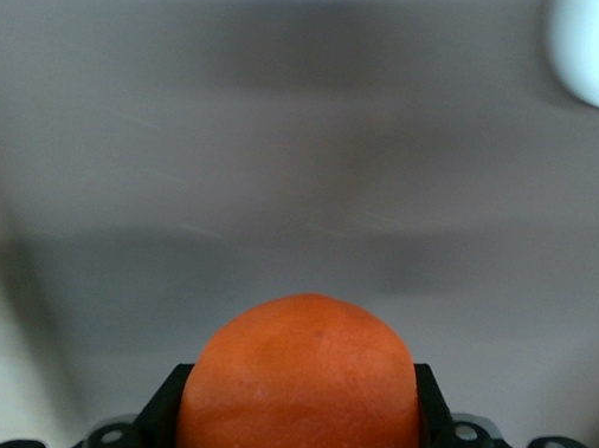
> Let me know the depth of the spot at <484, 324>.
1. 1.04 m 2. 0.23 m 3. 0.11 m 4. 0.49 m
2.
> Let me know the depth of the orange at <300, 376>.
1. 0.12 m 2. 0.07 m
1.
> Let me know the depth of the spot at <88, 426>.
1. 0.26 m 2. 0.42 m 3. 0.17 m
1.
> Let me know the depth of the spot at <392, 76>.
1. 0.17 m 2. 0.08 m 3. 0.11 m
1.
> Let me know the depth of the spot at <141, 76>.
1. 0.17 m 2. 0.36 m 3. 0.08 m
1.
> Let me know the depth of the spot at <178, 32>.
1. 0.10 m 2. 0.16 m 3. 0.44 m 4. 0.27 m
2.
